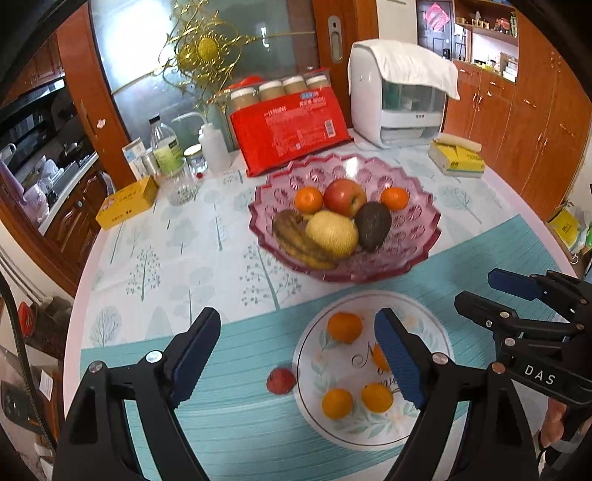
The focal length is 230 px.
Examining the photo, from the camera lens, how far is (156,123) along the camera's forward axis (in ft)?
1.367

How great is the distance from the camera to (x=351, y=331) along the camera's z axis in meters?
0.230

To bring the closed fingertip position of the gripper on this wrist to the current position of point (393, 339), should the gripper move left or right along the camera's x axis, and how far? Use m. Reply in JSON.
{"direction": "right", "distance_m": 0.044}

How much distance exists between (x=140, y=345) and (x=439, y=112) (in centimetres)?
84.9

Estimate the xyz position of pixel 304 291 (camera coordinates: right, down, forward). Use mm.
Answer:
(13, 55, 303)

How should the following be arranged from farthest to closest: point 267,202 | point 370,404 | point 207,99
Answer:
point 207,99 → point 267,202 → point 370,404

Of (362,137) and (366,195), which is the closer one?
(366,195)

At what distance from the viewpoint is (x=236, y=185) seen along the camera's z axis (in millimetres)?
485

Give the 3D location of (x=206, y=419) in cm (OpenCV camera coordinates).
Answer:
(-10.6, 20.2, 20.2)

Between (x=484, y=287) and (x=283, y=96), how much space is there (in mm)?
532

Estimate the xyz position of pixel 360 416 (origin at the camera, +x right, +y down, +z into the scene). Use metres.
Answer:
(0.072, 0.181, 0.193)

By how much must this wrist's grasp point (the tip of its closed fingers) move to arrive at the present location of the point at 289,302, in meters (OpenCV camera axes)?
(-0.006, 0.033, 0.165)

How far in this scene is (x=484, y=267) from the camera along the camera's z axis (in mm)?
281

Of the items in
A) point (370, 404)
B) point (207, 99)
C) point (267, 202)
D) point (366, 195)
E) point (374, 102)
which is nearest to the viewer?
point (370, 404)

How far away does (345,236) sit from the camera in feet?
0.913

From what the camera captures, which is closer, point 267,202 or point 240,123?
point 267,202

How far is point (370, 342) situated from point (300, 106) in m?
0.482

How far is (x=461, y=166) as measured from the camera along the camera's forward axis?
1.348 ft

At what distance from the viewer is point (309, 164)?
0.392 metres

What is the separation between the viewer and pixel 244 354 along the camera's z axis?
0.838ft

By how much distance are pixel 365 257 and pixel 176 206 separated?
42.0 centimetres

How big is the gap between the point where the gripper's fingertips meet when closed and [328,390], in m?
0.155

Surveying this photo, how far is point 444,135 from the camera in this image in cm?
40.5

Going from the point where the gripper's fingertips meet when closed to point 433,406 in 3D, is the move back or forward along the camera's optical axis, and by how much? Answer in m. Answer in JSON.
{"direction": "back", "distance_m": 0.083}

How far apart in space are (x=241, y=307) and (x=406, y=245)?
9.48 inches

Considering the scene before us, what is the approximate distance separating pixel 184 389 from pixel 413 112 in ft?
2.088

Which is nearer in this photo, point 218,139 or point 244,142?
point 244,142
